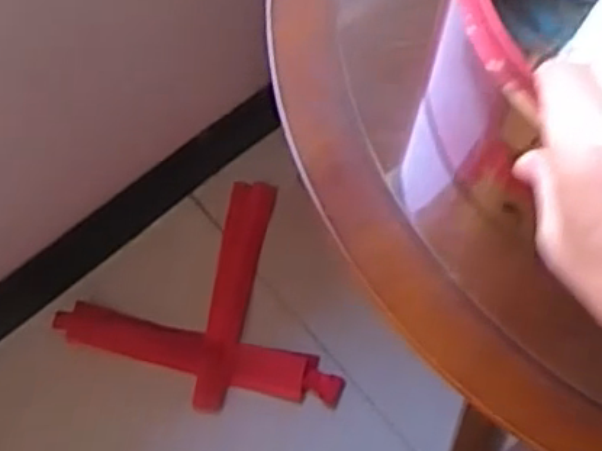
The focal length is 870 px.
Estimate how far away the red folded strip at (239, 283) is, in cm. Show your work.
Endpoints: (256, 182), (201, 411)
Real span ≈ 28.0 cm
Span in the image = sqrt((256 - 201)^2 + (411 - 182)^2) = 236 px
Distance = focal length * real span / span in the image = 870 * 28.0 / 236 = 103.2 cm
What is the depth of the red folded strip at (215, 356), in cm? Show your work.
Endpoints: (54, 326), (341, 394)
Real span ≈ 34.2 cm
Span in the image = sqrt((341 - 54)^2 + (394 - 326)^2) = 295 px
Distance = focal length * real span / span in the image = 870 * 34.2 / 295 = 100.9 cm
